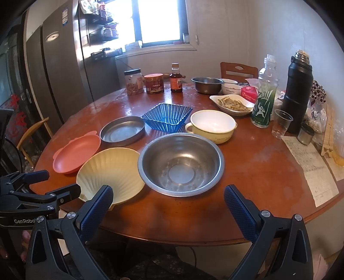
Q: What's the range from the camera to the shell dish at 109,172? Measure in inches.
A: 10.1
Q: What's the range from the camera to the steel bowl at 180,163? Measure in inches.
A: 10.6
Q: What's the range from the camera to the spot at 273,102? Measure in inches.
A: 11.5
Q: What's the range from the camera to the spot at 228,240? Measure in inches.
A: 5.7
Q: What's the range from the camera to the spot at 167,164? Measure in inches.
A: 10.6
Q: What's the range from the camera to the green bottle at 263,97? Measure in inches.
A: 11.7
